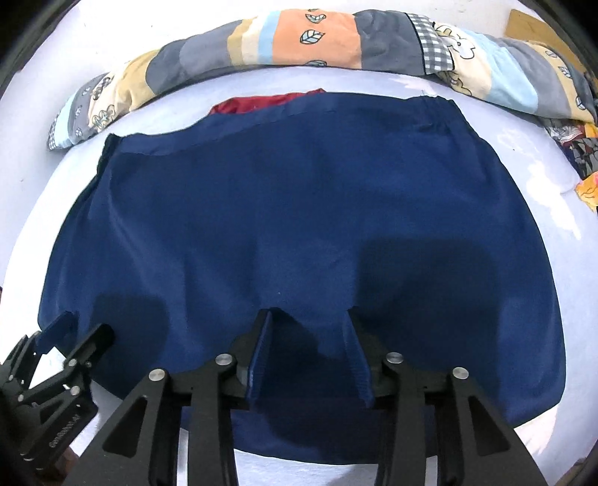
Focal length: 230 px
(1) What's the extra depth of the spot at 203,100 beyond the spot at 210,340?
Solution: 8 inches more distance.
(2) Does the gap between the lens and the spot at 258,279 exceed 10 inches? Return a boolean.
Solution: False
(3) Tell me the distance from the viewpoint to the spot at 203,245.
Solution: I'd say 5 inches.
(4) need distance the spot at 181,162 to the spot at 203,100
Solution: Straight line: 9 inches.
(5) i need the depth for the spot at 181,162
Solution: 7 inches or so.
